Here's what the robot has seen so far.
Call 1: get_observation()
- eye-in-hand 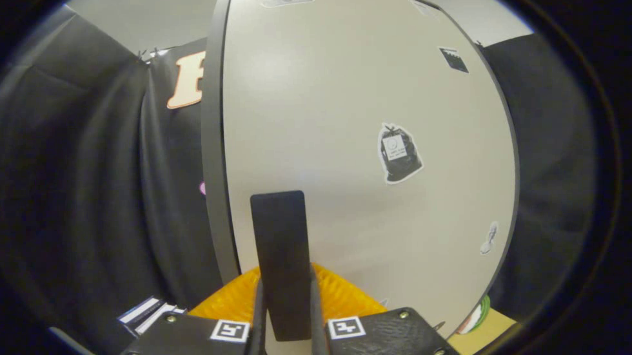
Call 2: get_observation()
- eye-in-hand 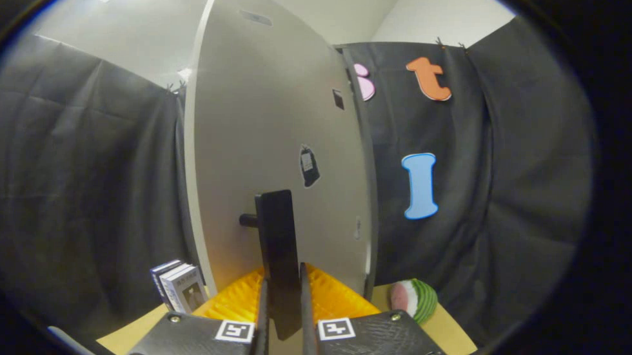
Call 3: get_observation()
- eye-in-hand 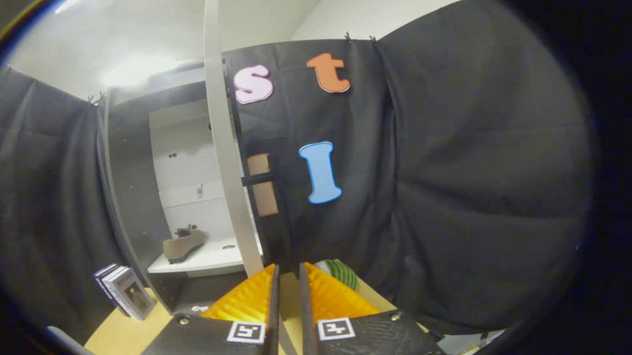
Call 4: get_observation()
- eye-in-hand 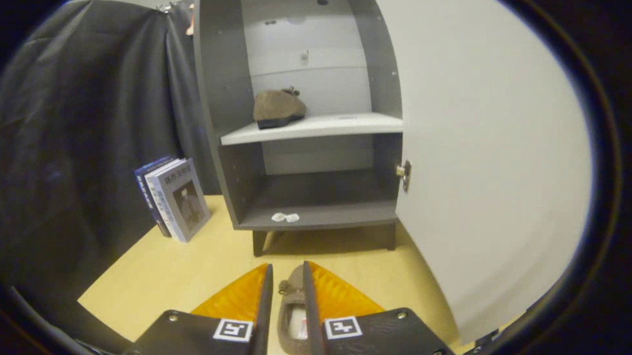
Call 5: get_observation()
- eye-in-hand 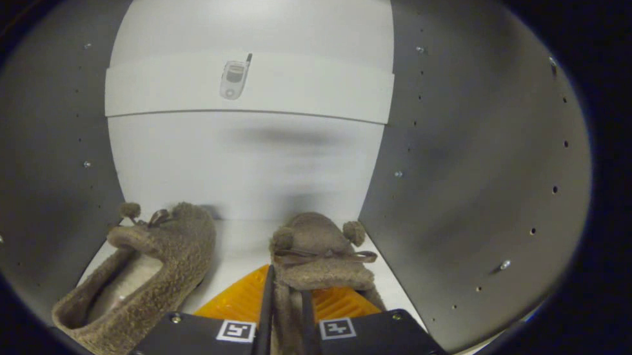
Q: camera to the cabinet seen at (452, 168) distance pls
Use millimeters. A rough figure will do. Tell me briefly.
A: Looks like 137 mm.
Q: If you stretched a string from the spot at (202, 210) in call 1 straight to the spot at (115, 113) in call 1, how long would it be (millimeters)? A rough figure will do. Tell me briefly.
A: Roughly 557 mm.
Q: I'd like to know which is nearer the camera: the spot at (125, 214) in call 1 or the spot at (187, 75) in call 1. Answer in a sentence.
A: The closer one is the spot at (125, 214) in call 1.
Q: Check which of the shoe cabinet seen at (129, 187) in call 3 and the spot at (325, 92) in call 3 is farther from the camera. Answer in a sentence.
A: That would be the spot at (325, 92) in call 3.
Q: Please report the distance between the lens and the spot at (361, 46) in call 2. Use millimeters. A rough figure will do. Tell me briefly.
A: Roughly 900 mm from the viewpoint.
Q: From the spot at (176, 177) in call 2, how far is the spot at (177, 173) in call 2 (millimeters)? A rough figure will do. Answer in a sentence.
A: It comes to 29 mm.
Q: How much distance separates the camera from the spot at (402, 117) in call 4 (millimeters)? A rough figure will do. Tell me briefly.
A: About 343 mm.
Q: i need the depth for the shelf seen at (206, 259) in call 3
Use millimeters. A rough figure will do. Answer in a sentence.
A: It's about 464 mm away.
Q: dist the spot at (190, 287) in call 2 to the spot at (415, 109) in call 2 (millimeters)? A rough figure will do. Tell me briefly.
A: 1236 mm
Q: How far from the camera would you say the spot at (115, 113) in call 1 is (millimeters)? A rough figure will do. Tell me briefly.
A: 468 mm.
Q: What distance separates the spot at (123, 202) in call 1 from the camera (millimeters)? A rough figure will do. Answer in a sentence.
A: It's about 499 mm away.
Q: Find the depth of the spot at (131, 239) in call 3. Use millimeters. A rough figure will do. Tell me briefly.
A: 366 mm, roughly.
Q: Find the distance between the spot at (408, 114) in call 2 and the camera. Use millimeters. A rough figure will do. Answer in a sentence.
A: It's roughly 865 mm from the lens.
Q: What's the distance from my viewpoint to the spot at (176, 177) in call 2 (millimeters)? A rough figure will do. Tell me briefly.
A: About 957 mm.
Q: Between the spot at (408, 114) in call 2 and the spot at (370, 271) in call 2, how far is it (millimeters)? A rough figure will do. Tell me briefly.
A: Around 785 mm, point to point.
